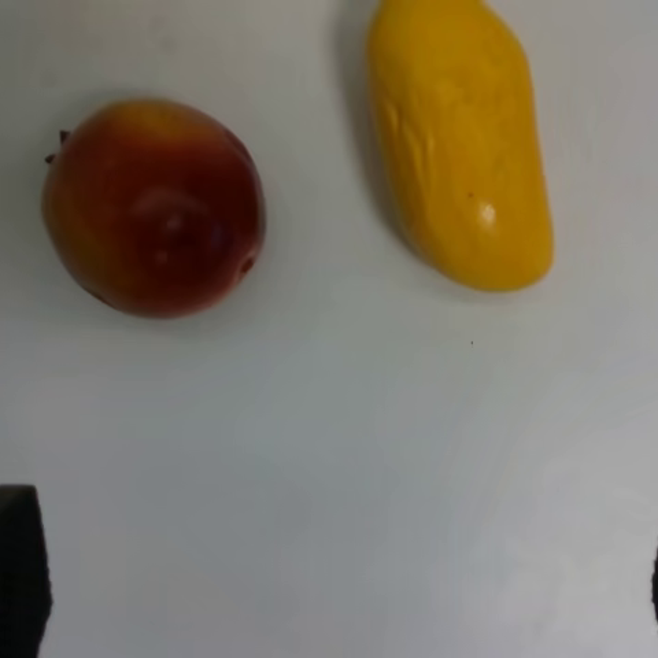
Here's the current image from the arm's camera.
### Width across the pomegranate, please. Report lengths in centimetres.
7.8 centimeters.

